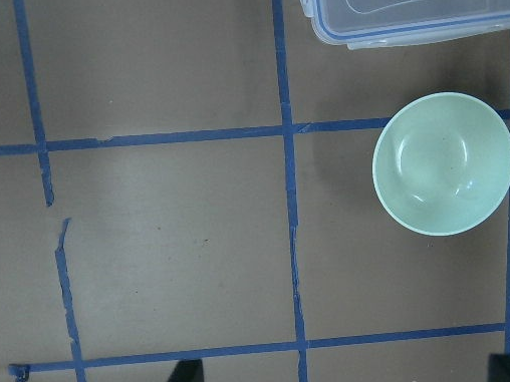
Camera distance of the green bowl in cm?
About 48.9 cm.
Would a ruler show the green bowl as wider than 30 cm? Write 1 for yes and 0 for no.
0
